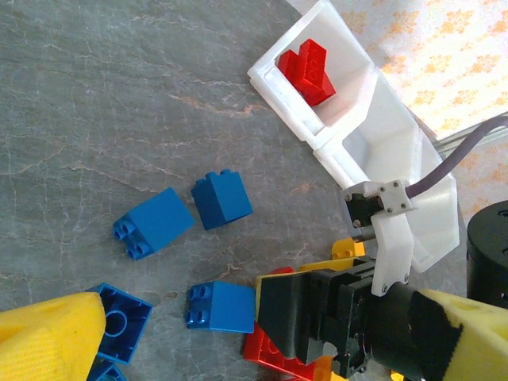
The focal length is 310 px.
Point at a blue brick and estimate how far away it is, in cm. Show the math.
Position in the image: (221, 305)
Edges: (188, 303), (255, 308)
Size in the image = √((255 − 188)² + (308 − 303)²) = 67 px
Real size ≈ 5.0 cm
Depth = focal length × real size / size in the image = 310 × 5.0 / 67 = 23.1 cm
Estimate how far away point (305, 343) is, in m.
0.21
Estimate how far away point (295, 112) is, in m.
0.36
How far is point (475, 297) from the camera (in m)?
0.14
